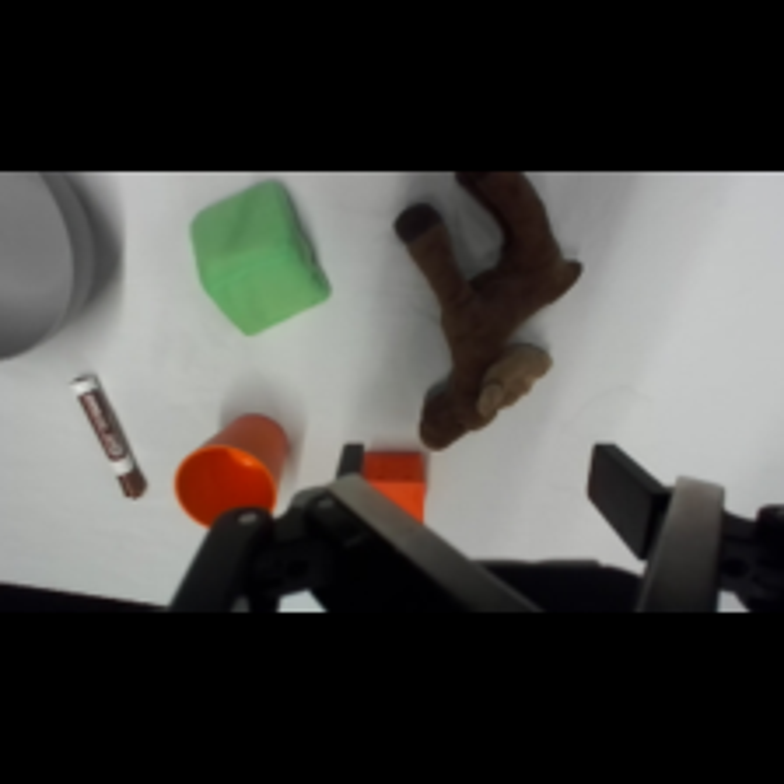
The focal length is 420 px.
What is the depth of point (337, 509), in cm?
10.4
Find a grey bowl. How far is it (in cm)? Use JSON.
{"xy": [43, 264], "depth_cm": 33.8}
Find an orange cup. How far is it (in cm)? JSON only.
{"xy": [232, 470], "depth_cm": 38.3}
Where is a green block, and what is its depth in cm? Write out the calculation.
Location: (260, 257)
Edges: (205, 282), (307, 235)
Size in pixels = √((307 - 205)² + (282 - 235)²) = 112 px
Real size ≈ 8.1 cm
Distance from the camera = focal length × real size / size in pixels = 420 × 8.1 / 112 = 30.4 cm
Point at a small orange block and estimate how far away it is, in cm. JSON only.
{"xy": [397, 477], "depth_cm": 36.6}
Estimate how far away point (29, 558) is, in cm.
44.6
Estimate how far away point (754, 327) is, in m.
0.369
